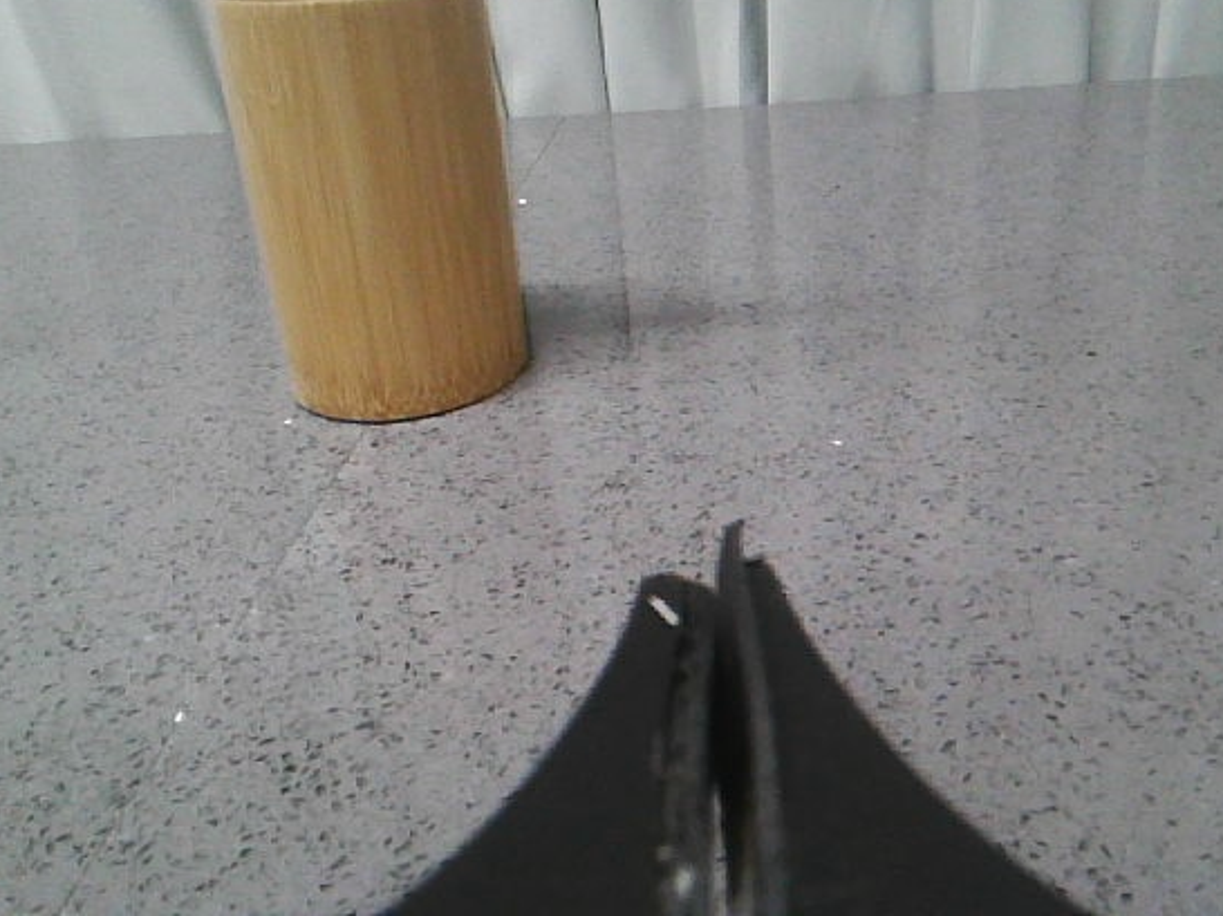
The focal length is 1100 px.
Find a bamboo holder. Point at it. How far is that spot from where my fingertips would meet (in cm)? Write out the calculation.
Where the fingertips would meet: at (717, 655), depth ≈ 11.7 cm
Bamboo holder: at (361, 92), depth ≈ 31.1 cm
Ahead = object depth − fingertip depth = 31.1 − 11.7 = 19.4 cm
Right of the fingertips ≈ -9.5 cm
Down from the fingertips ≈ -10.5 cm
Total distance = √(ahead² + right² + down²) = √(19.4² + (-9.5)² + (-10.5)²) = 24.0 cm
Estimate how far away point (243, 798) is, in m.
0.216
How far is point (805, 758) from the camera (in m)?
0.078
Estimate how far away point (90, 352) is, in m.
0.427
